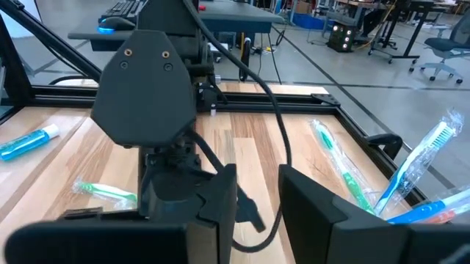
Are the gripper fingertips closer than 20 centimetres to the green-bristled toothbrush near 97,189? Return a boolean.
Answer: False
